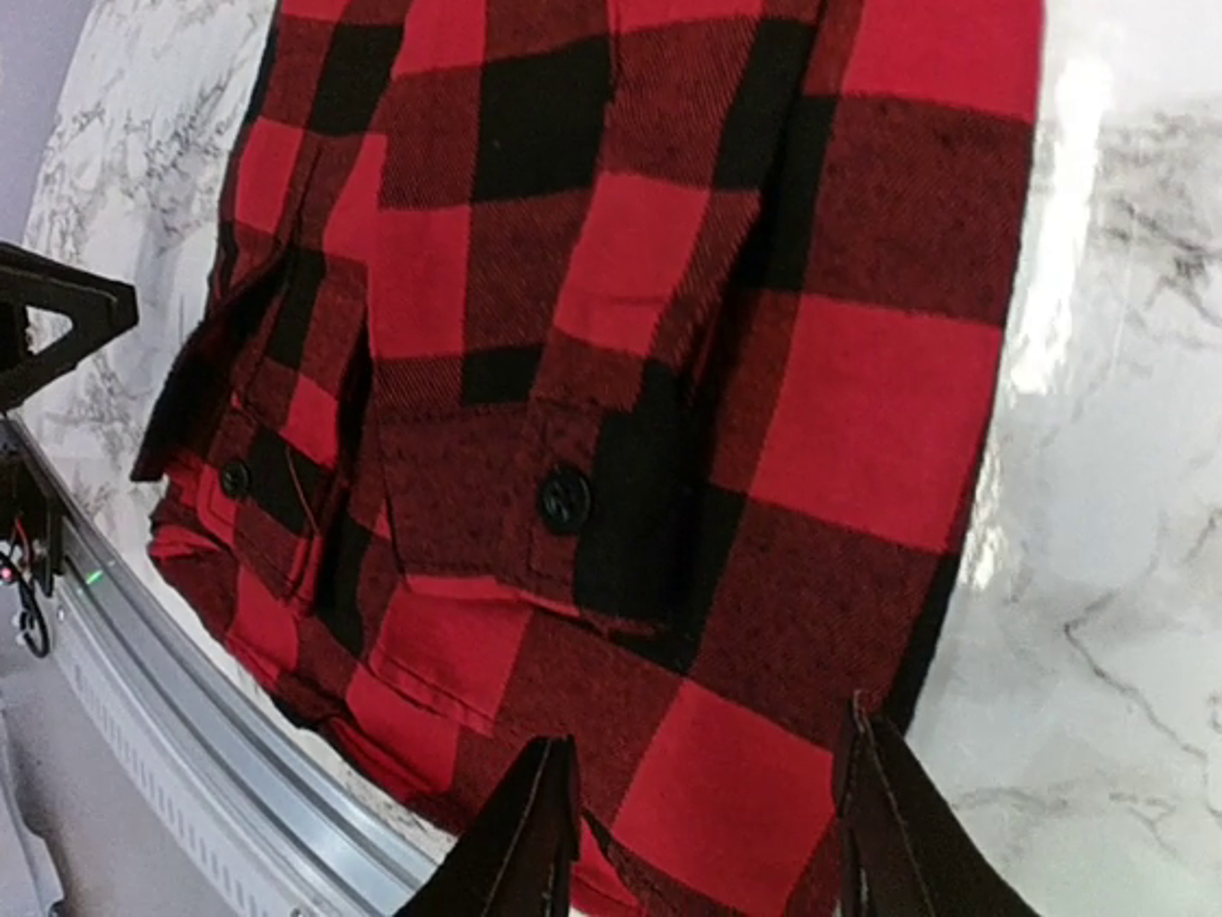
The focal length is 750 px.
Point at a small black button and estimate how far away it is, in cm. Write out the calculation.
Position in the image: (563, 499)
Edge pixels: (558, 469), (571, 533)
Size in pixels = √((571 - 558)² + (533 - 469)²) = 65 px
Real size ≈ 1.2 cm
Depth = focal length · real size / size in pixels = 750 · 1.2 / 65 = 13.8 cm
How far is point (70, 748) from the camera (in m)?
0.353
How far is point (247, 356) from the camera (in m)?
0.215
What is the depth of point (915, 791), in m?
0.072
